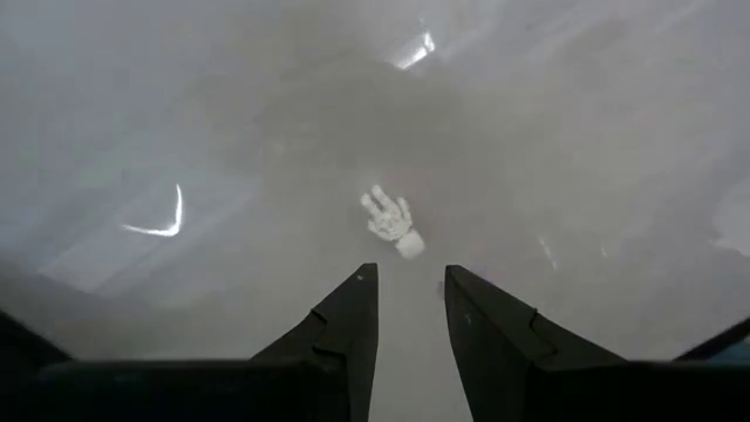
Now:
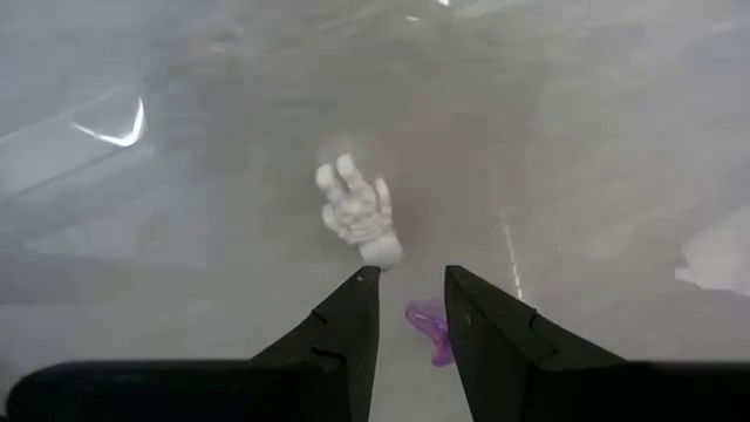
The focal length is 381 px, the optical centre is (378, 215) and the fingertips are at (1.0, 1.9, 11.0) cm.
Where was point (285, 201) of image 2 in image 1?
[333, 224]
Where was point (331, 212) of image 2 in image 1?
[372, 223]
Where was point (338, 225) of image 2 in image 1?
[378, 230]
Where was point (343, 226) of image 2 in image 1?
[382, 230]
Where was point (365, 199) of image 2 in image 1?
[392, 211]
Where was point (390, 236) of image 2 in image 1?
[413, 232]
